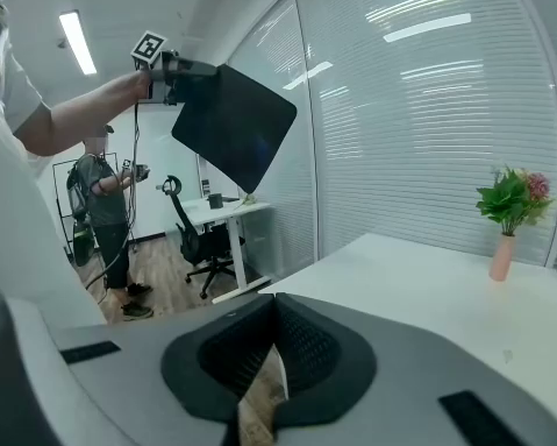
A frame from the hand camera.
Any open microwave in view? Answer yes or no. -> no
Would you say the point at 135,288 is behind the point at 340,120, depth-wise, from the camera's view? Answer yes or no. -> yes
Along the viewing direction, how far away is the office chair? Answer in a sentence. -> The distance between the lens and the office chair is 153.8 cm.
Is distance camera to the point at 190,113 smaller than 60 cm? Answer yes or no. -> yes
